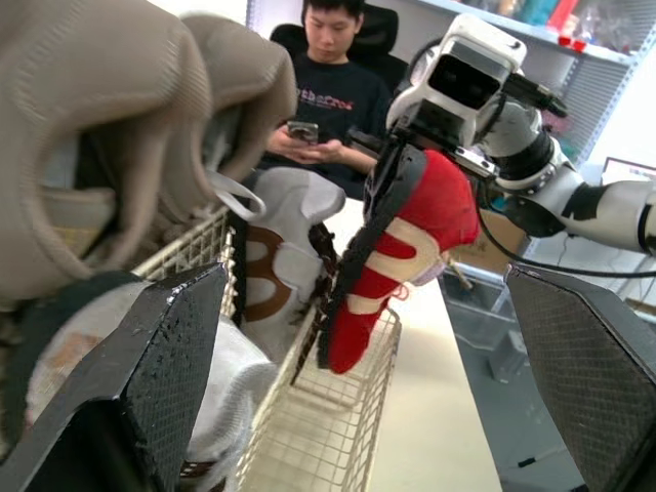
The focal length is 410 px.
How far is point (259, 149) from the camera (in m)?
0.234
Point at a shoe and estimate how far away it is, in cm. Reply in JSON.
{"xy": [420, 217], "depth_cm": 21.8}
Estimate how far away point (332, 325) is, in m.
0.258
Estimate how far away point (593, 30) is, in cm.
132.8
